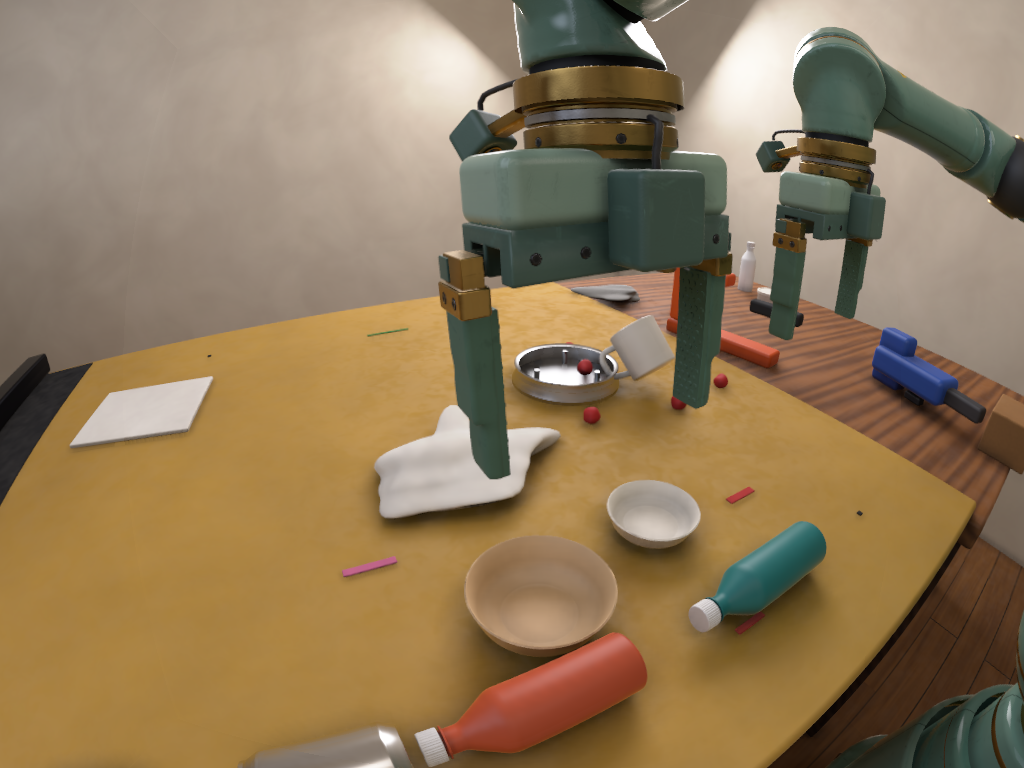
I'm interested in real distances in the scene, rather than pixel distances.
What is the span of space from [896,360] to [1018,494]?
122.6 cm

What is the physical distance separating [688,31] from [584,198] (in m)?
2.895

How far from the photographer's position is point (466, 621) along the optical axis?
0.425m

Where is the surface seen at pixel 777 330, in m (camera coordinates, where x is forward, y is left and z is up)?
(0.358, -0.214, 0.043)

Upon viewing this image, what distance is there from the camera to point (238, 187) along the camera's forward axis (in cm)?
200.2

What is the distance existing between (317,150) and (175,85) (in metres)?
0.818

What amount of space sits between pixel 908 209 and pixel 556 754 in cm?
214.8

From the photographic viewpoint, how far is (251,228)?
211.3 cm

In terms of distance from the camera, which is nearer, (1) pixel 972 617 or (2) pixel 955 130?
(2) pixel 955 130

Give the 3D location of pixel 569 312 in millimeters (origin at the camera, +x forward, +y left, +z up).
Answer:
(1270, -149, 185)

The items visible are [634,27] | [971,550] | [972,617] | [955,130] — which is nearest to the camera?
[634,27]

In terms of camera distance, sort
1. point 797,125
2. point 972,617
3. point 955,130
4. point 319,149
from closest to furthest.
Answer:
1. point 955,130
2. point 972,617
3. point 797,125
4. point 319,149

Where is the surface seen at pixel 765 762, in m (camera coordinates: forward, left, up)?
(0.274, -0.200, -0.298)

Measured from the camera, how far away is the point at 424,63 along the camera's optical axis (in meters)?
2.150

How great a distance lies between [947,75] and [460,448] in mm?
2159

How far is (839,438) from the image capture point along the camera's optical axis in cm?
70.4

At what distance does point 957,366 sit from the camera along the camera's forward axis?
1.059 m

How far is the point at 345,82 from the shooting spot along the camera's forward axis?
2.023 meters

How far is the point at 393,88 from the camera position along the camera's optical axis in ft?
7.028

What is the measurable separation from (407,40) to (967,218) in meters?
2.632

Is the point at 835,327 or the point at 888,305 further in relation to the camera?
the point at 888,305

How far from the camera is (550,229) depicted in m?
0.165

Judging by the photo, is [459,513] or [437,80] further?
[437,80]
